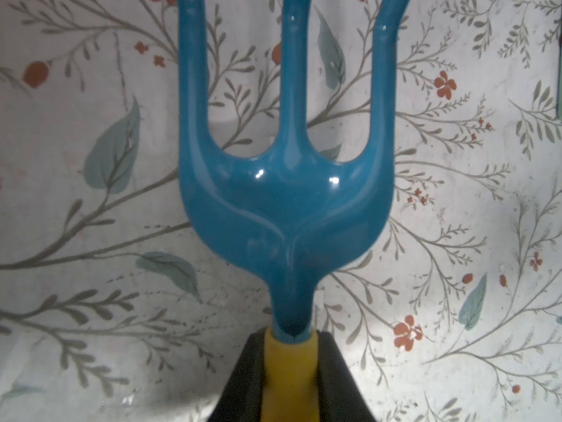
Estimate the true distance between the point at x=191, y=376 and the point at x=51, y=125. (in millimeters)
99 millimetres
how far away is the point at x=193, y=194 from the camera in this shot
(in millimeters)
92 millimetres
Along the viewing direction, how far away is the point at x=470, y=264, in millimeters?
137 millimetres
which one closer to camera, the point at x=287, y=15 or the point at x=436, y=351?
the point at x=287, y=15
For this image, determine the depth of the point at x=191, y=376. (in millimeters)
96 millimetres
From the camera, how far is the point at x=214, y=80, in millimeters?
94 millimetres
